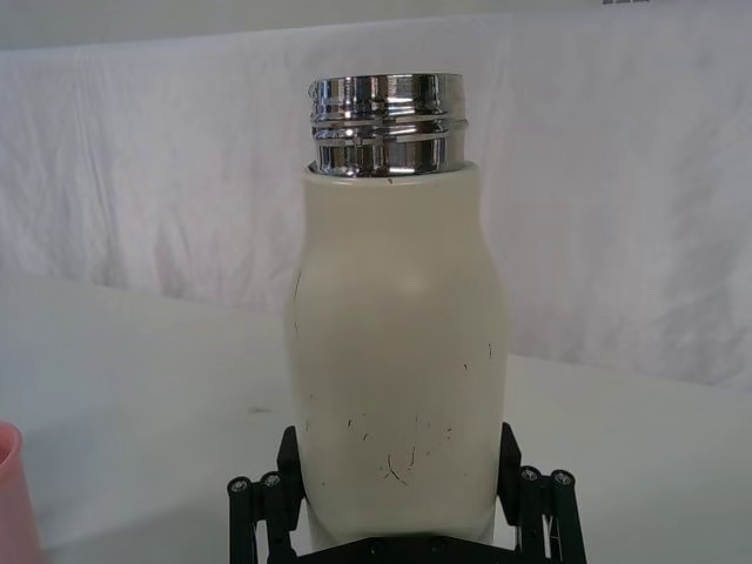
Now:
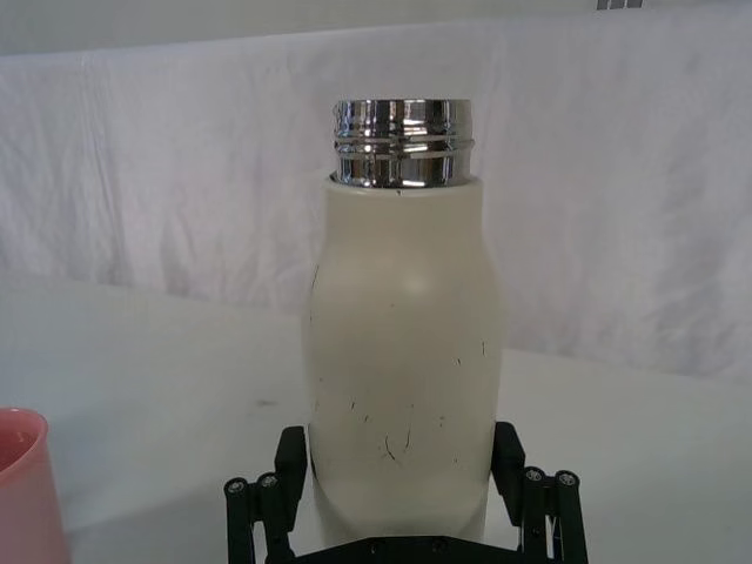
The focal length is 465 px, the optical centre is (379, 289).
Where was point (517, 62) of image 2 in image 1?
[521, 59]
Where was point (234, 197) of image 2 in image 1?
[230, 197]
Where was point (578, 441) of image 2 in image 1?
[583, 452]
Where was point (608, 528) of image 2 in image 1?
[616, 547]
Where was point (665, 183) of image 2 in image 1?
[673, 185]
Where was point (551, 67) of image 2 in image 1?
[556, 64]
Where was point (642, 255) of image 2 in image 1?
[648, 259]
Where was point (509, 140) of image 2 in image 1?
[512, 139]
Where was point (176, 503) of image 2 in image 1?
[162, 517]
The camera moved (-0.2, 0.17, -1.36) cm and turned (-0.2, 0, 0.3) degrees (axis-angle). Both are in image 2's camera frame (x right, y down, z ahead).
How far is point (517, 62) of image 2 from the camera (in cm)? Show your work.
Same point in image 1: (521, 59)
Lens distortion: small
With the camera's turn undone = (521, 59) rotated by (0.2, 0, -0.3) degrees = (520, 56)
Parallax in y = 56 - 62 = -6 px, too small to triangulate
Depth by eye ≈ 43.0 cm
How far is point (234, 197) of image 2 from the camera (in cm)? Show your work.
Same point in image 1: (230, 197)
Lens distortion: small
With the camera's turn undone = (230, 197) rotated by (0.2, 0, -0.3) degrees = (229, 196)
Parallax in x = 229 - 234 = -5 px, too small to triangulate
Depth by eye ≈ 59.1 cm
